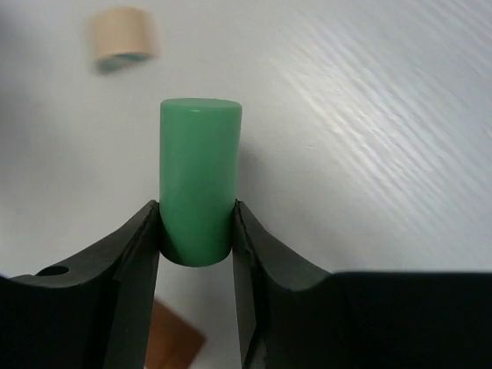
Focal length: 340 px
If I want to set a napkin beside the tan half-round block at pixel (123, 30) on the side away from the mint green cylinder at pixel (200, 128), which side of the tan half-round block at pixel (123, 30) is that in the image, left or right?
left
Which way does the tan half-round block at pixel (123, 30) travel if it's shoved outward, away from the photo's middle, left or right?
left
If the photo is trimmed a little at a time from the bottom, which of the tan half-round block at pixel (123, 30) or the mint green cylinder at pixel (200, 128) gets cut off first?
the mint green cylinder
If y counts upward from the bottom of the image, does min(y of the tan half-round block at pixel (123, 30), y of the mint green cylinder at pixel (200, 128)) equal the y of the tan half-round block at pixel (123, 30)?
no
